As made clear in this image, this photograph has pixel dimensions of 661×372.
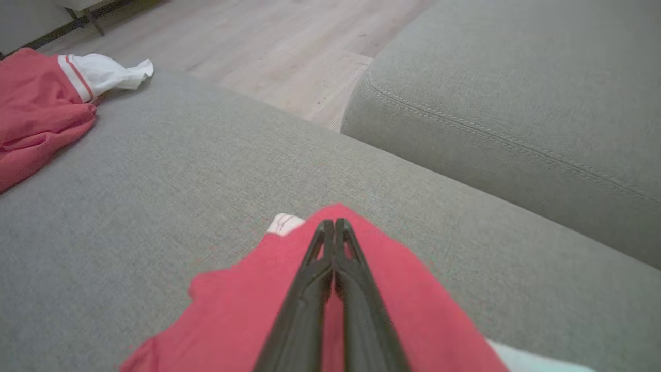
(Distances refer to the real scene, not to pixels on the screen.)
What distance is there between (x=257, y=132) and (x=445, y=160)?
223 mm

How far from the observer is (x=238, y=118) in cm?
26.7

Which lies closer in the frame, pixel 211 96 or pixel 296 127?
pixel 296 127

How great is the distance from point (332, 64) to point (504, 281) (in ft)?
3.391

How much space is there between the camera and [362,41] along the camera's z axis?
1066 millimetres

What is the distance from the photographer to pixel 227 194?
7.81 inches

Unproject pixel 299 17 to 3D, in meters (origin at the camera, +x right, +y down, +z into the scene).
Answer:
(-0.154, -0.936, 1.239)

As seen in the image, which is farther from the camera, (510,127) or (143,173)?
(510,127)

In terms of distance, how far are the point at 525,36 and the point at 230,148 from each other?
39.8cm

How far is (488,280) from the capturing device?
152 mm

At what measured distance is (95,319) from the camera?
148 millimetres

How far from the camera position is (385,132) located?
0.343 meters

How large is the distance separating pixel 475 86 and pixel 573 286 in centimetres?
24.0

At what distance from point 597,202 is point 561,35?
0.764ft

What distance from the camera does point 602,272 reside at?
0.160 m

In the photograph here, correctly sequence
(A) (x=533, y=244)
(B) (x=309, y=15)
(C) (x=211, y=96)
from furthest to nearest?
1. (B) (x=309, y=15)
2. (C) (x=211, y=96)
3. (A) (x=533, y=244)

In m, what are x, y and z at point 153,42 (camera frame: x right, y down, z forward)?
(-0.893, -0.831, 1.241)

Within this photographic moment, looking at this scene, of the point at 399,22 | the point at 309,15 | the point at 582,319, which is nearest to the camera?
the point at 582,319

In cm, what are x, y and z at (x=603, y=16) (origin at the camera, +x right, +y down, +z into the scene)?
(39.8, -27.7, 33.7)

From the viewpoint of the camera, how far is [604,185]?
0.776 ft

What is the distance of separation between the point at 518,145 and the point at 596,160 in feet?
0.229

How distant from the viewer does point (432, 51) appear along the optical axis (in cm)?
33.5

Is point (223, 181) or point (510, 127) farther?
point (510, 127)
